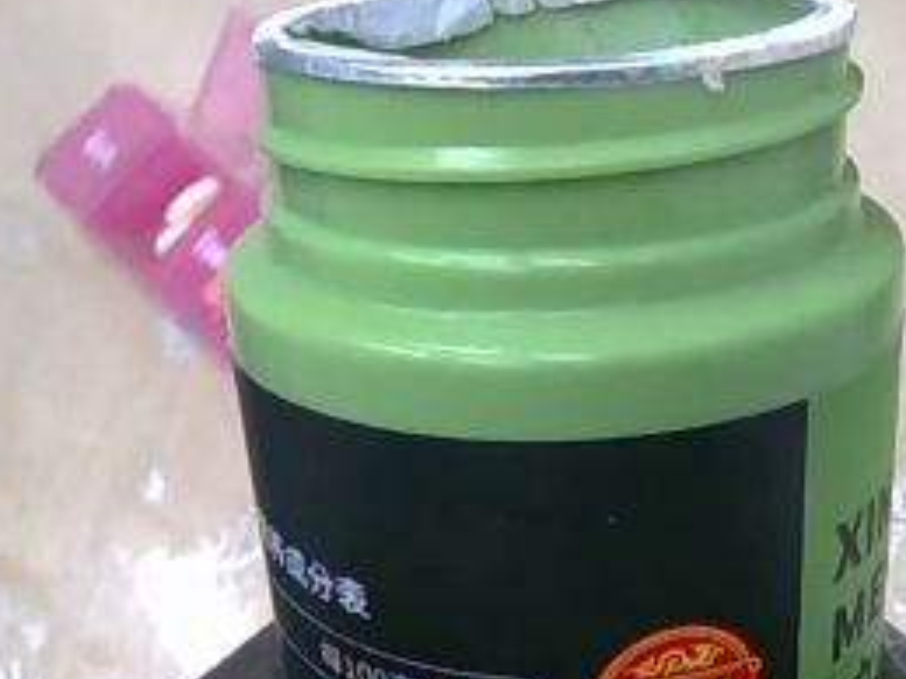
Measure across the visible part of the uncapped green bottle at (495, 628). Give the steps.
Physical size ≈ 4.5 cm
Edge pixels: (281, 628), (883, 628)
Apparent size = 883 - 281 = 602 px
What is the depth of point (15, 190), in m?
0.430
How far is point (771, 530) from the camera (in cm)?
8.9
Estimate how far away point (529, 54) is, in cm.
10.9
